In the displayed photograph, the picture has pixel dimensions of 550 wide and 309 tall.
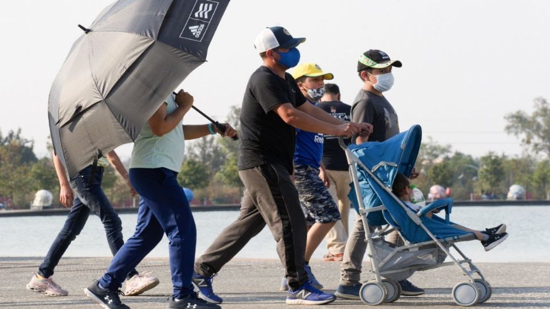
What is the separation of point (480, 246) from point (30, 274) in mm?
11293

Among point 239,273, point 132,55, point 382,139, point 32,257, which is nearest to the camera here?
point 132,55

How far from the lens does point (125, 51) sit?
1012cm

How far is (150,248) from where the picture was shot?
10.9 m

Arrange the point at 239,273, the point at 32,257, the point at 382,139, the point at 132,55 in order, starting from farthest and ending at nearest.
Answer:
the point at 32,257, the point at 239,273, the point at 382,139, the point at 132,55

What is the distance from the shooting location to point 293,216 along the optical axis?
11125 mm

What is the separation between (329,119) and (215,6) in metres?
1.68

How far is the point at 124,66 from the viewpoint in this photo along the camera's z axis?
1005 cm

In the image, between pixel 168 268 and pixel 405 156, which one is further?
pixel 168 268

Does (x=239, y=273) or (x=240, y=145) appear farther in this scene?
(x=239, y=273)

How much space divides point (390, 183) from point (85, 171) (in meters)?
3.10

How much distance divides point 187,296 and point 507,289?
11.9 feet

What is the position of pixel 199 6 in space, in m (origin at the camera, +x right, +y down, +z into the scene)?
(-0.44, -0.86, 10.41)

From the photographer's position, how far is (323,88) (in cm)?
1487

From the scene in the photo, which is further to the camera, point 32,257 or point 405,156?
point 32,257

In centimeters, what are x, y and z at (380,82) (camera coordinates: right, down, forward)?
(77, -53, 1306)

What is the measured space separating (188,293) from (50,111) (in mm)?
1438

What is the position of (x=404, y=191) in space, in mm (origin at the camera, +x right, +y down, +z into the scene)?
(837, 239, 11664)

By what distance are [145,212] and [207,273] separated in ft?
4.30

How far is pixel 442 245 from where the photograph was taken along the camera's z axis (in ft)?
36.5

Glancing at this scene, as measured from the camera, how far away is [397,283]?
1161 centimetres

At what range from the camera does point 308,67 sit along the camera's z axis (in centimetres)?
1470

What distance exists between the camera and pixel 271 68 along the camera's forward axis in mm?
11414
